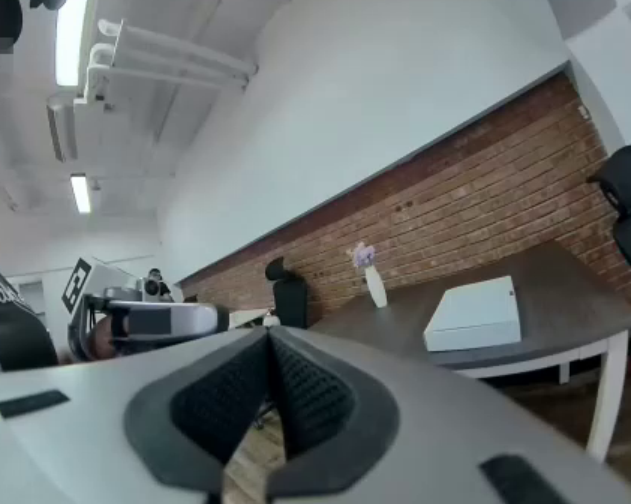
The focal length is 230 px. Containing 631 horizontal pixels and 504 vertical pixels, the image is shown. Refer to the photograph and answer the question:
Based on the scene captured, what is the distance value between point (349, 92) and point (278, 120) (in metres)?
0.648

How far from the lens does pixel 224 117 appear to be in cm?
200.4

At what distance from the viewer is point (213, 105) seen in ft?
6.897

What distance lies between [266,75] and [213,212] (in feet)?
5.261

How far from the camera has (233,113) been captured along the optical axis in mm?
1896

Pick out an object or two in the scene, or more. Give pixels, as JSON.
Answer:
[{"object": "folder", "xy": [474, 315]}]

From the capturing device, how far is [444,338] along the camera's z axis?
576 millimetres

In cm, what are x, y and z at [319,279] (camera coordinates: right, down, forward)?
(3.8, 22.0, 182.0)

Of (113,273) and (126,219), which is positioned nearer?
(113,273)

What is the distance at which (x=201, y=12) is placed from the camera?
1.073 m

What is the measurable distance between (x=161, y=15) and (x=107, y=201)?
3.497 metres

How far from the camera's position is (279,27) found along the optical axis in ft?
4.349

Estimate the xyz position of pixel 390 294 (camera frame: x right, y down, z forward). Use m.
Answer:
(0.439, 0.252, 1.341)

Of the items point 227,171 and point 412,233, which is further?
point 227,171

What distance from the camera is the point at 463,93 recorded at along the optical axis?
2.799ft

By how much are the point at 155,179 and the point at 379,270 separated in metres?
3.695

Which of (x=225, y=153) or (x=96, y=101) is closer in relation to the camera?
(x=96, y=101)

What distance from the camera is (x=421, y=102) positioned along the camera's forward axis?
38.63 inches
